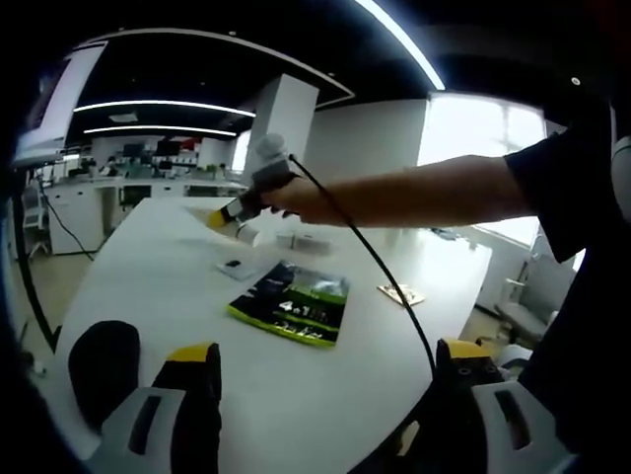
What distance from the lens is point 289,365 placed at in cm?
14.6

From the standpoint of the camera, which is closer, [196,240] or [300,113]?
[196,240]

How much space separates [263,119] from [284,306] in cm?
312.5

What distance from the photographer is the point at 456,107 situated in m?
1.822

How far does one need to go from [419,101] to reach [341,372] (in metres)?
3.167

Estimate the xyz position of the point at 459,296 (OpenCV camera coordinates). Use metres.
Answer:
(0.264, 0.094, 0.340)

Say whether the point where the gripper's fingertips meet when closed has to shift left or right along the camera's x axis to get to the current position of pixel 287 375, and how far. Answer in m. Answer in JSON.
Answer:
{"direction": "left", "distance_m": 0.026}

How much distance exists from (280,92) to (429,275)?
307.1 cm

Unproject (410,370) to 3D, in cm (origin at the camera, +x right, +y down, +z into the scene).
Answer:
(7.8, 11.2, 15.7)

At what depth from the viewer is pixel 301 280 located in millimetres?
285

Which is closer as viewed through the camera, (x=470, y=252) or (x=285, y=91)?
(x=470, y=252)

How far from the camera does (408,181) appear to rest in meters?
0.217

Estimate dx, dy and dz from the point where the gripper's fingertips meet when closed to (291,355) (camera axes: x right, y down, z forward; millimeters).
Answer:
(-26, 39, 32)

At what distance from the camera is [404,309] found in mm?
267

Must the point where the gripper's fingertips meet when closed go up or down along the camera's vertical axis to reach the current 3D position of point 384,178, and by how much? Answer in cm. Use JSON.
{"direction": "up", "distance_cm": 13.5}

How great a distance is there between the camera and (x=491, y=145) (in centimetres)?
164.2

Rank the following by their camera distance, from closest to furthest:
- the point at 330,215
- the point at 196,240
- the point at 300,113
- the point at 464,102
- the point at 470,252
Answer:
the point at 330,215
the point at 196,240
the point at 470,252
the point at 464,102
the point at 300,113

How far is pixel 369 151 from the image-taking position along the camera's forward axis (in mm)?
2780

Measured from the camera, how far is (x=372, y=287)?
317mm

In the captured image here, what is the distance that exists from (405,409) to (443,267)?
493 mm

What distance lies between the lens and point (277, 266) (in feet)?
1.033

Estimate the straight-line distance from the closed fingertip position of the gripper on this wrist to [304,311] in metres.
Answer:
0.097

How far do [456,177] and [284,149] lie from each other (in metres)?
0.250

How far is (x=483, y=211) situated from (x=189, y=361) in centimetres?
29.4

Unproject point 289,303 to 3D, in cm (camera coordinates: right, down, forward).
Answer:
(-4.0, 6.2, 22.7)

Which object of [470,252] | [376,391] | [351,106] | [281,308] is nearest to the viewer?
[376,391]
